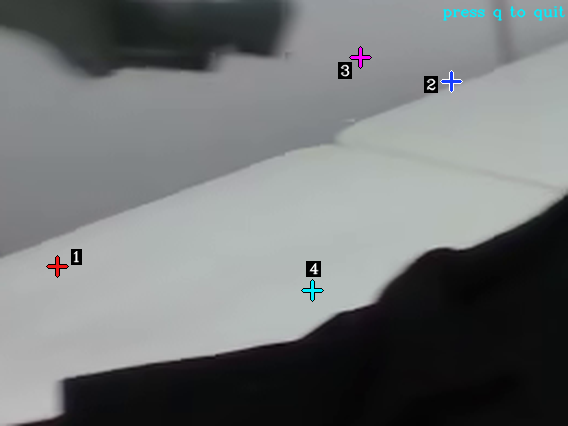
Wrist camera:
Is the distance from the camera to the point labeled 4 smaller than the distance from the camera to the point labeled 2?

yep

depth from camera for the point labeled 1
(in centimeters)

approx. 75.4 cm

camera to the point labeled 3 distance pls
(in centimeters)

approx. 96.0 cm

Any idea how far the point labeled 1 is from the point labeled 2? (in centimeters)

approx. 37.0 cm

